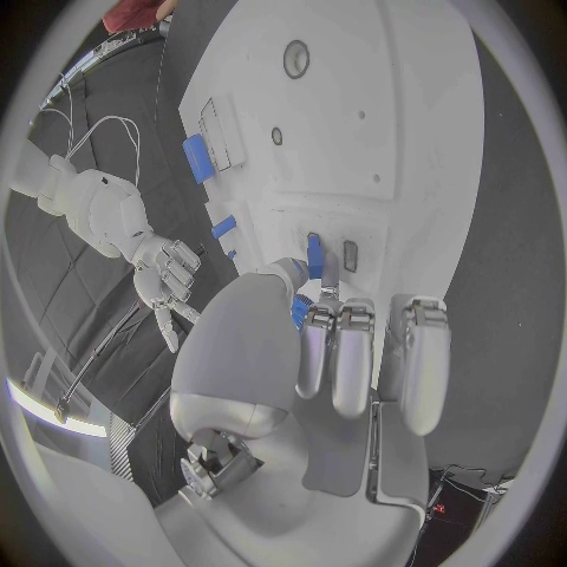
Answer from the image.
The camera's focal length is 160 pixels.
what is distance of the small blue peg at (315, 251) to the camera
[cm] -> It's 13.3 cm away.
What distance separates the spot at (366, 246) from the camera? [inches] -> Depth: 4.2 in.
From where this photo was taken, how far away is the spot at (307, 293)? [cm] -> Approximately 21.4 cm.
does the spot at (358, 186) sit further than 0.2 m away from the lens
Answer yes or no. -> No
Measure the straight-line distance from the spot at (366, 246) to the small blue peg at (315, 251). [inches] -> Around 1.7 in.
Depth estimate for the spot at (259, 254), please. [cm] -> I'd estimate 24.7 cm.
